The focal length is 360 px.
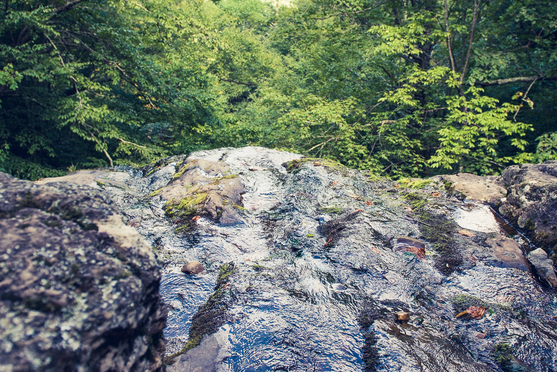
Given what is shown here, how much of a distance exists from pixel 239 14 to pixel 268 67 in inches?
147

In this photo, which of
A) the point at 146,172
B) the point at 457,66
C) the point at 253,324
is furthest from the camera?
the point at 457,66

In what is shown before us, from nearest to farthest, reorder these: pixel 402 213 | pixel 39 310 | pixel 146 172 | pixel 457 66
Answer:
pixel 39 310
pixel 402 213
pixel 146 172
pixel 457 66

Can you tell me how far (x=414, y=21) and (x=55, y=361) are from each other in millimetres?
11867

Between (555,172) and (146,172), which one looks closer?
(555,172)

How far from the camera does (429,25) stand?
11852mm

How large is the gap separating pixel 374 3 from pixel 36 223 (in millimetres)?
13586

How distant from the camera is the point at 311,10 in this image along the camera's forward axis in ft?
42.8

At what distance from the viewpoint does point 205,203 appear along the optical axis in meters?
5.53

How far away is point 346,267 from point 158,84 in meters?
9.56

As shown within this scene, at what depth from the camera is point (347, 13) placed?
12.8 metres

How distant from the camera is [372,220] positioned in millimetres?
5439

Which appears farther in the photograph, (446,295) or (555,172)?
(555,172)

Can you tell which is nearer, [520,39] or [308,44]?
[520,39]

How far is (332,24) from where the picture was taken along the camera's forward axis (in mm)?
12714

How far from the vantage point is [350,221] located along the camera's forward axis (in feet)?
17.6

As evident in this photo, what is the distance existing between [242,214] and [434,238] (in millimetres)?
2799

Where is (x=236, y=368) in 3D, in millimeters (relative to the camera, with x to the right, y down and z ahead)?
(-323, 1402, 2900)

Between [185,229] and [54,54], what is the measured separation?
8.15m

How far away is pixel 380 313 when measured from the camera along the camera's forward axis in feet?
11.7

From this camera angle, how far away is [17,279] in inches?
61.8

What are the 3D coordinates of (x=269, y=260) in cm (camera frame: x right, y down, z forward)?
(-10, 89, 443)

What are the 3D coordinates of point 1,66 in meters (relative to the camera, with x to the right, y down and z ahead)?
(-7.00, -3.05, 9.18)
